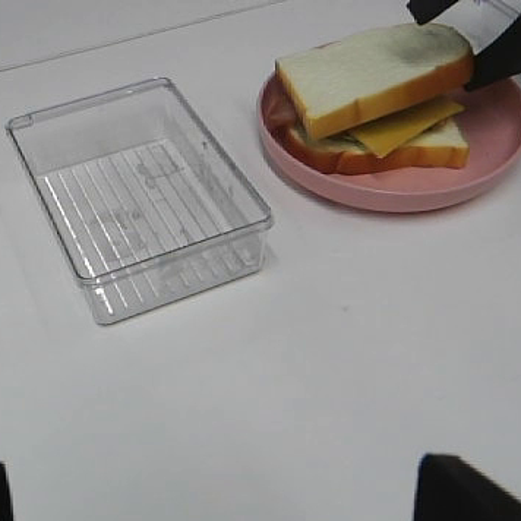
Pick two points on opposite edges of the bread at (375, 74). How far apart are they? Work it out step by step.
Real size: about 14.4 cm
Opposite edges: (293, 100), (469, 45)
Size in pixels = sqrt((469 - 293)^2 + (100 - 45)^2) = 184 px
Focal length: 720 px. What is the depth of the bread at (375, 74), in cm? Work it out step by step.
Distance = focal length * real size / size in pixels = 720 * 14.4 / 184 = 56.3 cm
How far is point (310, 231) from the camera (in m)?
0.523
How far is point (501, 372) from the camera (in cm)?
43.7
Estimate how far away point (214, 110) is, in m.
0.627
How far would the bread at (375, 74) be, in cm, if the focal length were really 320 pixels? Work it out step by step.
Distance = focal length * real size / size in pixels = 320 * 14.4 / 184 = 25.0 cm
